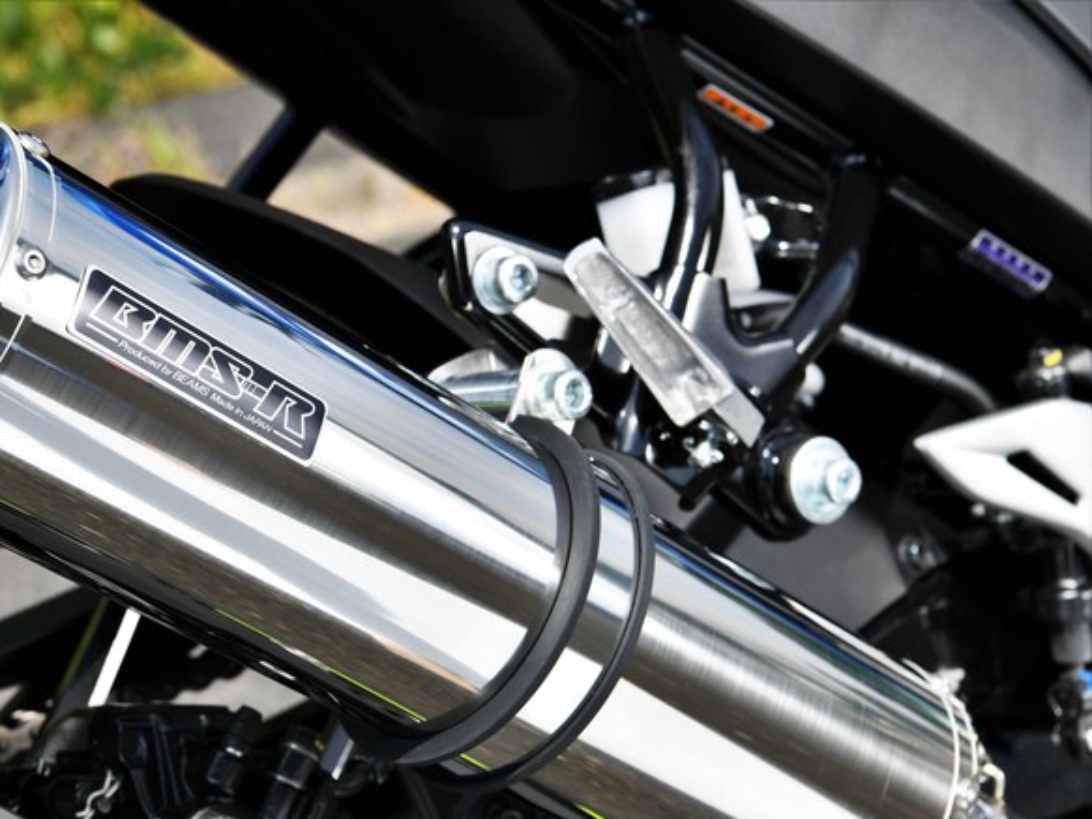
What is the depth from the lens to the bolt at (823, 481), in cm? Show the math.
Edges: (822, 435), (822, 526)
True span across the view ≈ 2.7 cm
Span in the image = 526 − 435 = 91 px
Focal length ≈ 2910 px
Distance = focal length × true span ÷ span in the image = 2910 × 2.7 ÷ 91 = 86.3 cm
